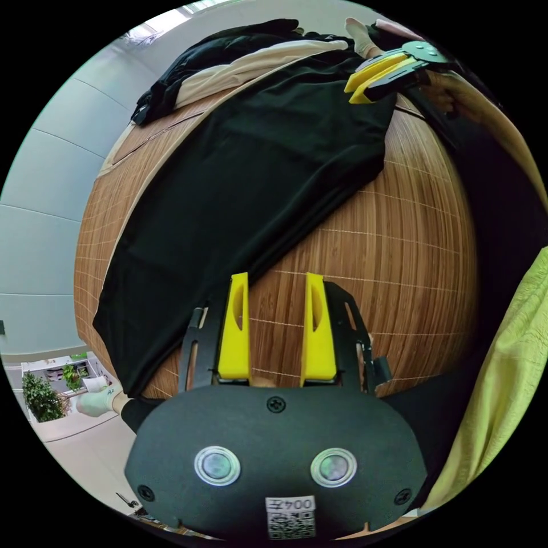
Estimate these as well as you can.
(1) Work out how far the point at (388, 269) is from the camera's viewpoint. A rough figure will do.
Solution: Around 202 mm
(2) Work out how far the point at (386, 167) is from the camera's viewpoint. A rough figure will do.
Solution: Around 197 mm
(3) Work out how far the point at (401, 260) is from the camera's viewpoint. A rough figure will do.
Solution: Around 198 mm
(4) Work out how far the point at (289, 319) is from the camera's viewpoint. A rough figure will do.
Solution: Around 231 mm
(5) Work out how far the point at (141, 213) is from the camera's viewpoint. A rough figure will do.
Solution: Around 295 mm
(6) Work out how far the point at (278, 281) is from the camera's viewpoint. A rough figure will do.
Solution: Around 236 mm
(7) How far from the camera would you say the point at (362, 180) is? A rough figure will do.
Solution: Around 201 mm
